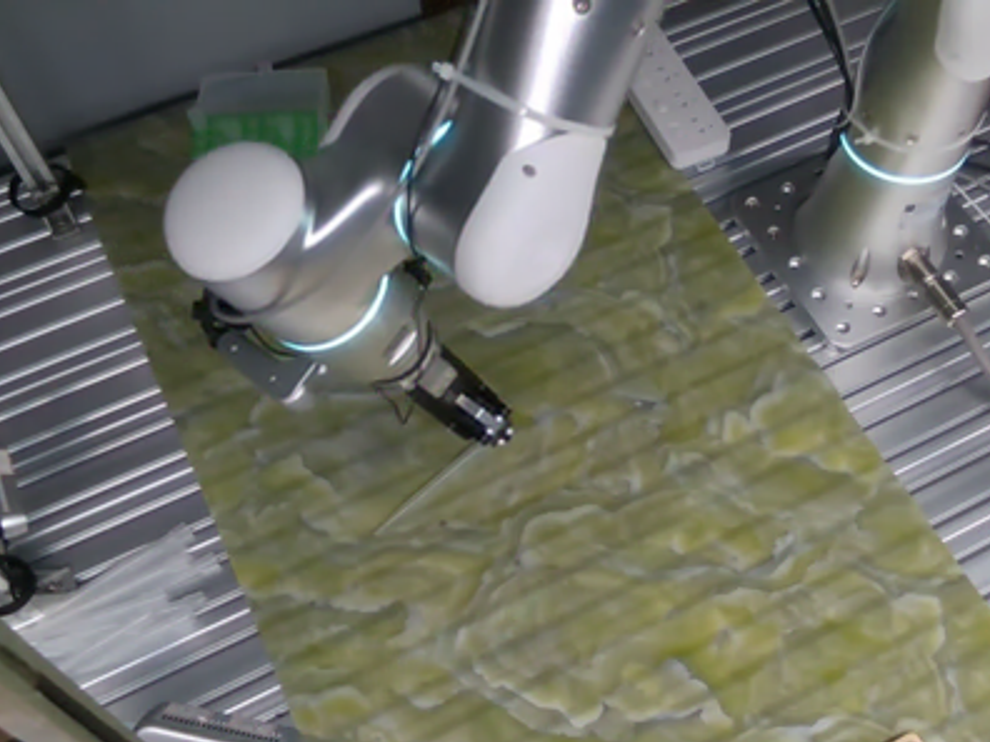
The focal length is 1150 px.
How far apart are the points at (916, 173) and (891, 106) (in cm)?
8.1
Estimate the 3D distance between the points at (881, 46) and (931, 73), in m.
0.056
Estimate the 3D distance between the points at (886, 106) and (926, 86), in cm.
4.6
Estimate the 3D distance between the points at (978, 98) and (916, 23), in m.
0.105
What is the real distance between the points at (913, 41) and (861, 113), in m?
0.104
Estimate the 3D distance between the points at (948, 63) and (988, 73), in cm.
5.1
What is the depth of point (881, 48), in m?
0.992
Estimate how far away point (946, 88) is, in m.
0.973
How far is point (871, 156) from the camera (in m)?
1.068
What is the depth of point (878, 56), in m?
0.997
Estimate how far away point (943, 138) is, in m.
1.029
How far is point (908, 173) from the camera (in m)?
1.067
